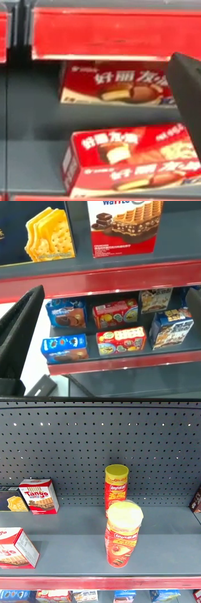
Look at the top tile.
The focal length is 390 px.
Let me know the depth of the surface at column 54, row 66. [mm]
739
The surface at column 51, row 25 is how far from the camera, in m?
0.288
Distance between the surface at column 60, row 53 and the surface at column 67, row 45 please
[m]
0.008
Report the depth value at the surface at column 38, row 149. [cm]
64.7
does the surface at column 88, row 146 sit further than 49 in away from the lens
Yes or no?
No
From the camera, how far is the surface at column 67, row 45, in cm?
29.9
